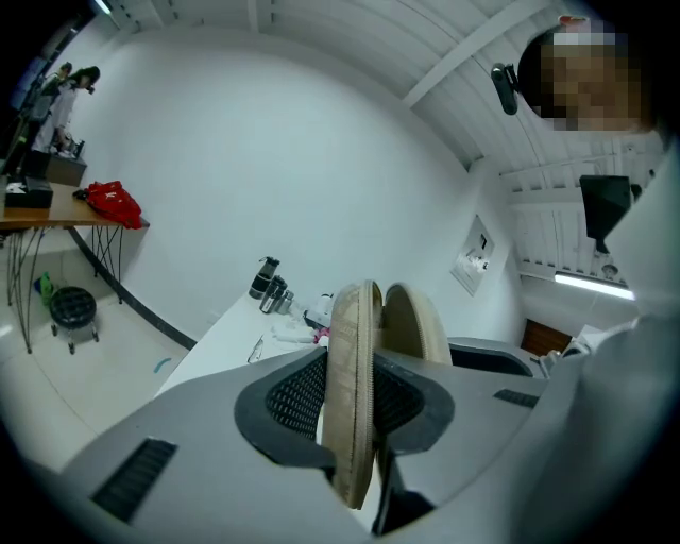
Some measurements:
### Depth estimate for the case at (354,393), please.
Roughly 8.3 centimetres.

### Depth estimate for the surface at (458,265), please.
Roughly 111.6 centimetres.

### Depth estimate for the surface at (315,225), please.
Roughly 101.4 centimetres.

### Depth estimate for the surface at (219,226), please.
Roughly 87.4 centimetres.

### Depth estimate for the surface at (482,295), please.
Roughly 128.7 centimetres.

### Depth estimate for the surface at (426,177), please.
Roughly 113.4 centimetres.

